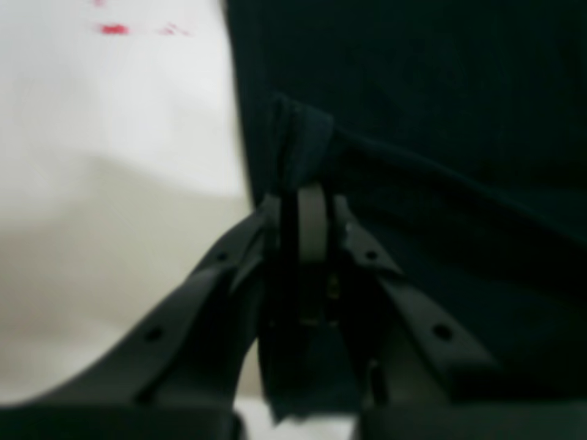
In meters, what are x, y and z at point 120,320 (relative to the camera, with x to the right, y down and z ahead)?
(-0.110, 0.064, 0.213)

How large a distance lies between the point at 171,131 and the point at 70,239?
100mm

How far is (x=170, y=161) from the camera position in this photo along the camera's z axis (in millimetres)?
226

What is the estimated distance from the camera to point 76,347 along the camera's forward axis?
0.21 meters

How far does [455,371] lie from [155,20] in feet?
0.95

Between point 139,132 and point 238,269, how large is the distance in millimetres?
192

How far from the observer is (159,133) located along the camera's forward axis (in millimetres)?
232

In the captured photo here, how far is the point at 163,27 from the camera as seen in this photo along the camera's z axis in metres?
0.24

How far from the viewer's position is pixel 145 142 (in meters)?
0.23

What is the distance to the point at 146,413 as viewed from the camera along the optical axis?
0.04 m

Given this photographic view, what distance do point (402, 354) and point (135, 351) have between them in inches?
1.98

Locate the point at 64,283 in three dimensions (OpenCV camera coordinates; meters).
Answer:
(-0.152, 0.043, 0.223)

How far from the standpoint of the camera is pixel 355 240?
95mm

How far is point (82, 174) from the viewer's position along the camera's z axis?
0.24m

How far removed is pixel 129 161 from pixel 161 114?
0.04 metres

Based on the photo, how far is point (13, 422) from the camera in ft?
0.13

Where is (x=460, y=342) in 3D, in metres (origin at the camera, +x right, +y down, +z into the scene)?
(0.030, 0.022, 0.060)
